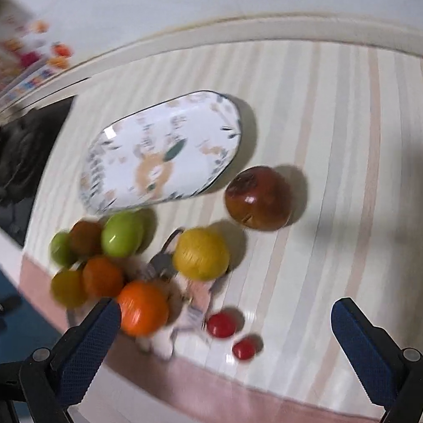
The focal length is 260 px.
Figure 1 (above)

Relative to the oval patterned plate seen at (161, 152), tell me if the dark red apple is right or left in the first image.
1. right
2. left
1. right
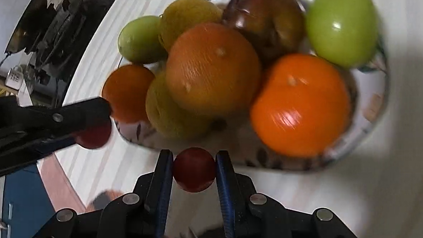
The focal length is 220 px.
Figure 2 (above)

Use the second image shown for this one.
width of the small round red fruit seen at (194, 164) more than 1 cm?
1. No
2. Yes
2. Yes
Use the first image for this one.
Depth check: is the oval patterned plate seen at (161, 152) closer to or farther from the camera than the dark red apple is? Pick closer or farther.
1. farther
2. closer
1. farther
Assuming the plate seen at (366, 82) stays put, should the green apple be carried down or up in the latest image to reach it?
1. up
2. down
2. down
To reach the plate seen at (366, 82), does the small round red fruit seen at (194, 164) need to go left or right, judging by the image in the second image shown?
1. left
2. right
2. right
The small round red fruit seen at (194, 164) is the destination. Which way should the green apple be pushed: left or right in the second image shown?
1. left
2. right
1. left
